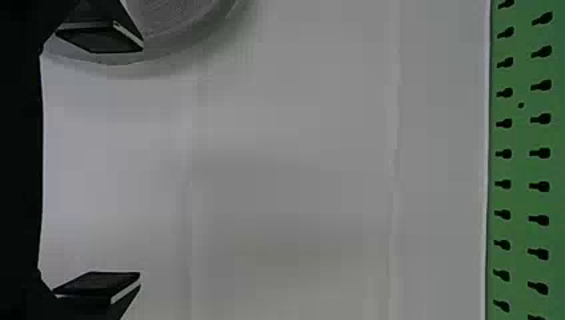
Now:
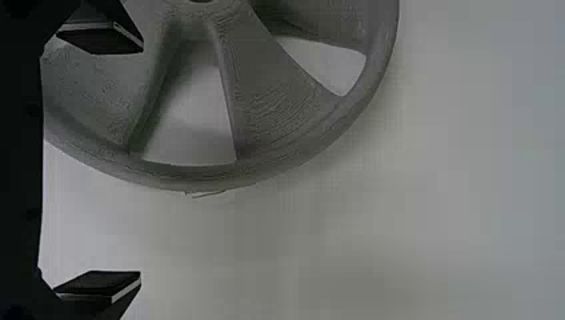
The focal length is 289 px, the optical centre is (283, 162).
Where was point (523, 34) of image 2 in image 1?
out of view
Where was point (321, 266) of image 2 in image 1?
[208, 124]
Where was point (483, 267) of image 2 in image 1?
[317, 126]
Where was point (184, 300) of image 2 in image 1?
[106, 148]
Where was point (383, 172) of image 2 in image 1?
[250, 62]
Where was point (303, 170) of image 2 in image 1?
[191, 57]
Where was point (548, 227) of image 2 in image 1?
[358, 101]
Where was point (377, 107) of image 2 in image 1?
[246, 14]
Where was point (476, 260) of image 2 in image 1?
[313, 121]
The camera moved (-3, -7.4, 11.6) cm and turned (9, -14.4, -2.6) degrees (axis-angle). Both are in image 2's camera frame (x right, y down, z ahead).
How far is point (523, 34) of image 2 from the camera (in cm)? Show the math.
In image 1: out of view, so can't triangulate
Estimated depth ≈ 28.3 cm
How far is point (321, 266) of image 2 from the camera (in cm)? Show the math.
In image 1: (208, 124)
Lens distortion: small
Corrected for the turn = (208, 124) rotated by (-9, 14.4, 2.6) degrees = (283, 169)
Shift in y = 169 - 266 = -97 px
Pixels from centre = 169 - 162 = 7 px
Depth = (focal length · move down - pixels from centre · move ahead) / shift = (289 · (-7.4) - 7 · 11.6) / (-97) = (-2138.6 - 81.2) / (-97) = -2219.8 / (-97) = 22.9 cm
